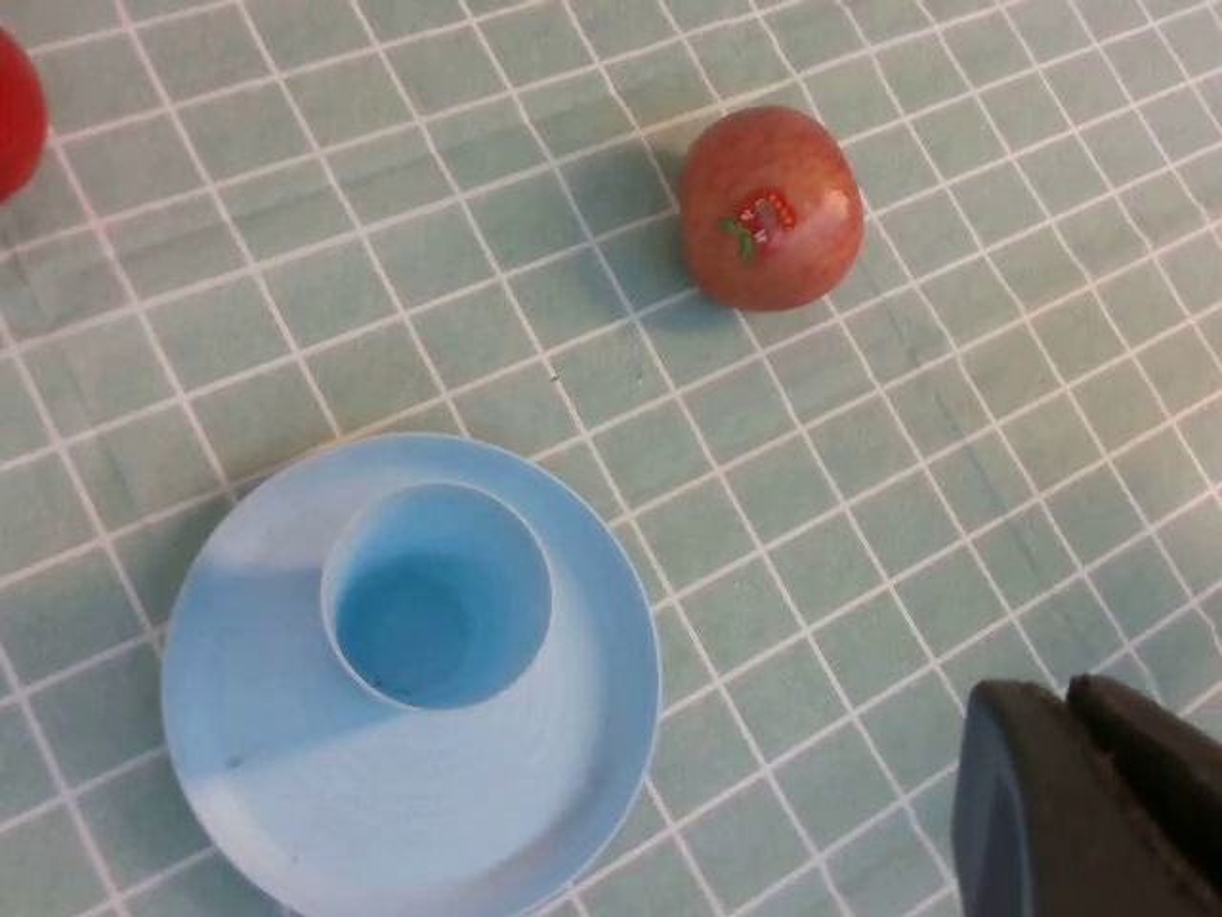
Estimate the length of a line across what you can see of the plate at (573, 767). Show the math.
Real size: about 18.2 cm
Endpoints: (161, 675), (659, 675)
Apparent size = 659 - 161 = 498 px
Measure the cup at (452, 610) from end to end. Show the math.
Real size: about 7.3 cm
Endpoints: (363, 521), (517, 675)
Apparent size = sqrt((517 - 363)^2 + (675 - 521)^2) = 218 px
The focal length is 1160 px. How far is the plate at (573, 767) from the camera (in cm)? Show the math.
Distance from the camera = focal length * real size / apparent size = 1160 * 18.2 / 498 = 42.4 cm
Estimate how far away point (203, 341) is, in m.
0.450
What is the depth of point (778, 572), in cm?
49.1
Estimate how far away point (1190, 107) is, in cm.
63.6
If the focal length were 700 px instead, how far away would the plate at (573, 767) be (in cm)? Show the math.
Distance from the camera = focal length * real size / apparent size = 700 * 18.2 / 498 = 25.6 cm
